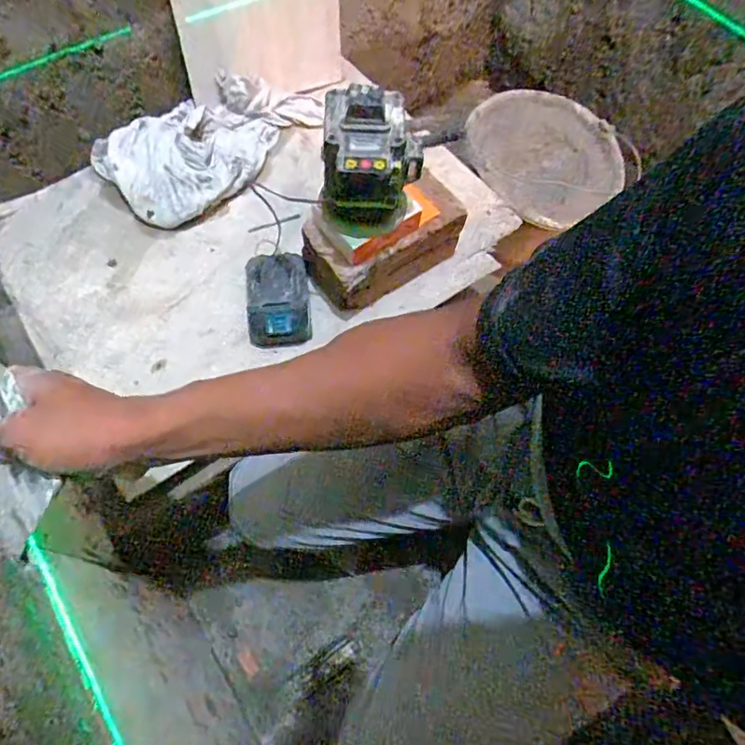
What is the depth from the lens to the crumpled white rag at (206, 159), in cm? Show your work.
Edge pixels: (129, 206), (320, 100)
True span across the line of sight ≈ 31.9 cm
Span in the image = √((320 − 129)² + (206 − 100)²) = 218 px
Focal length ≈ 520 px
Distance from the camera = focal length × true span / span in the image = 520 × 31.9 / 218 = 76.1 cm
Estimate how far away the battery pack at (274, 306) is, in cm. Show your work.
Edge pixels: (279, 253), (279, 347)
True span across the line of sight ≈ 11.6 cm
Span in the image = 347 − 253 = 94 px
Distance from the camera = focal length × true span / span in the image = 520 × 11.6 / 94 = 64.2 cm
